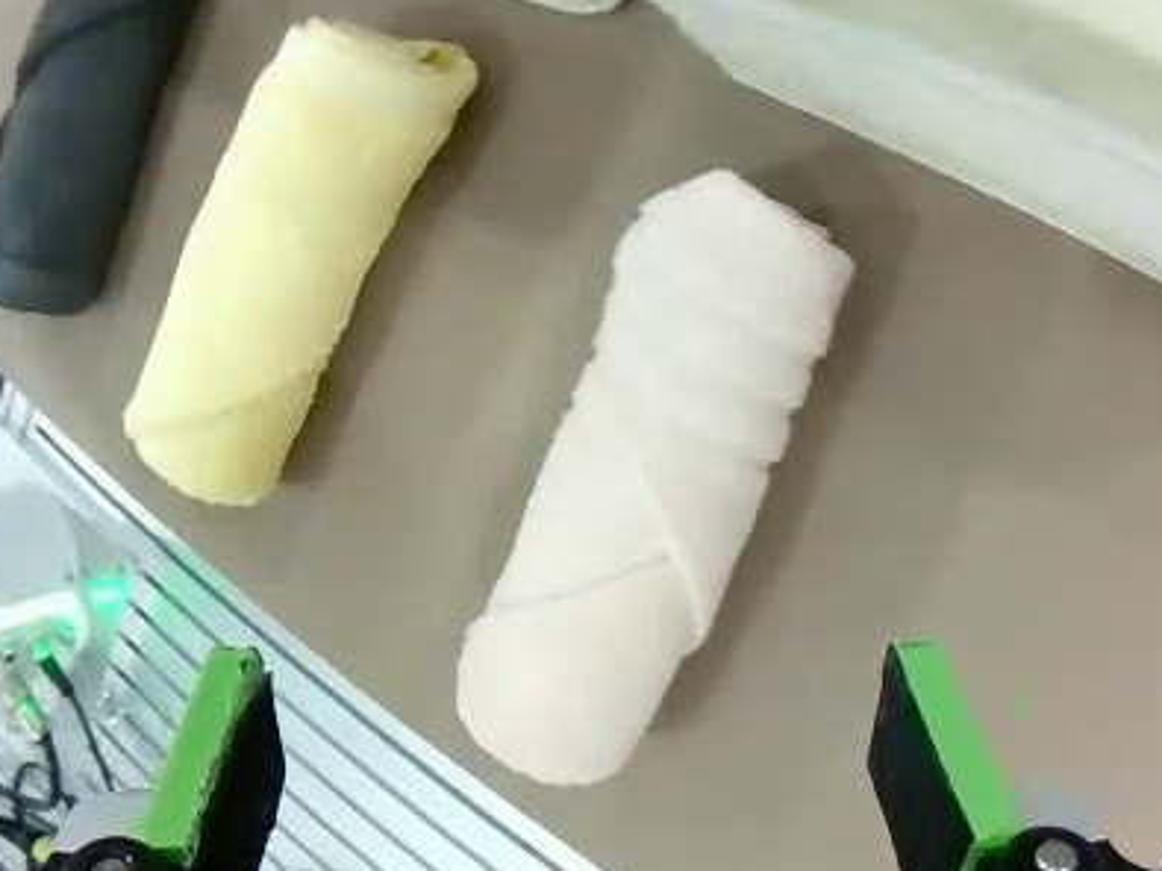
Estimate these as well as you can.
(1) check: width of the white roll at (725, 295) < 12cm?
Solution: Yes.
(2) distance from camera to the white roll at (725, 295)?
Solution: 328mm.
